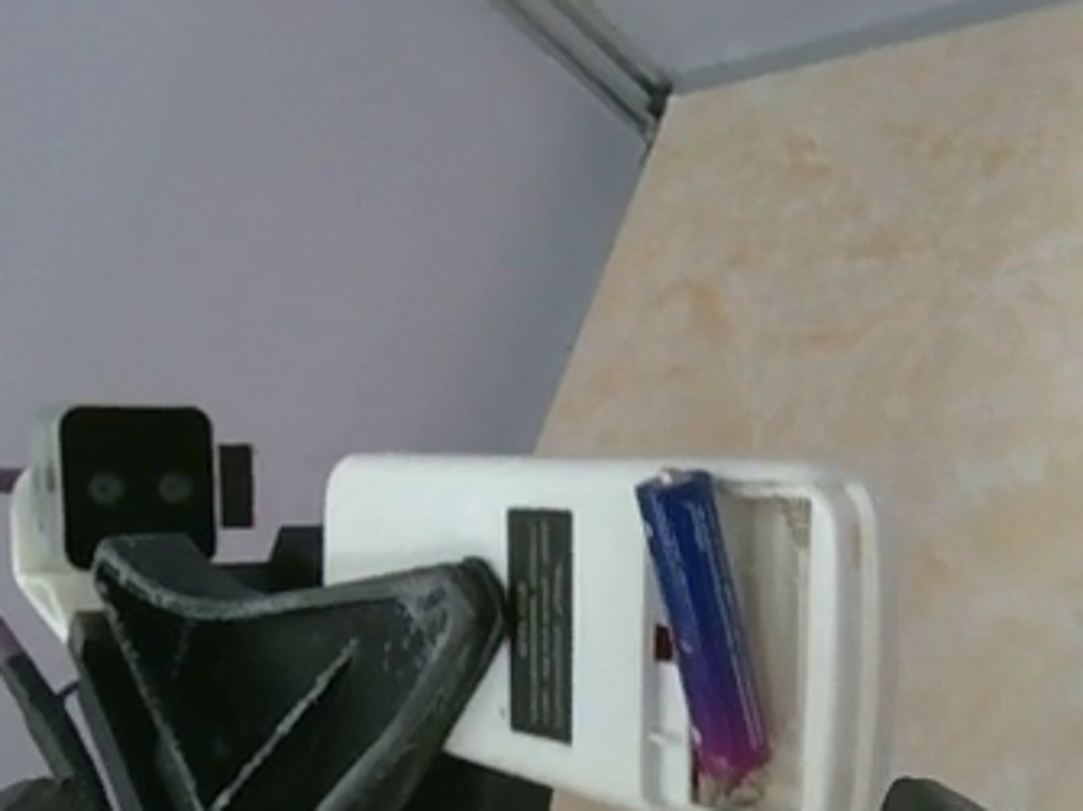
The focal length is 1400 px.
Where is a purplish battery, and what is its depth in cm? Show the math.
Position in the image: (703, 631)
Edges: (673, 474), (738, 790)
Size in pixels = √((738 - 673)² + (790 - 474)²) = 323 px
True size ≈ 4.5 cm
Distance = focal length · true size / size in pixels = 1400 · 4.5 / 323 = 19.5 cm
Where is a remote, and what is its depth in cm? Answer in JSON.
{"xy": [583, 638], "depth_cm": 21.5}
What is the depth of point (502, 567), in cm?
22.9
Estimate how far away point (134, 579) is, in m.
0.292
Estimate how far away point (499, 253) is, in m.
0.895
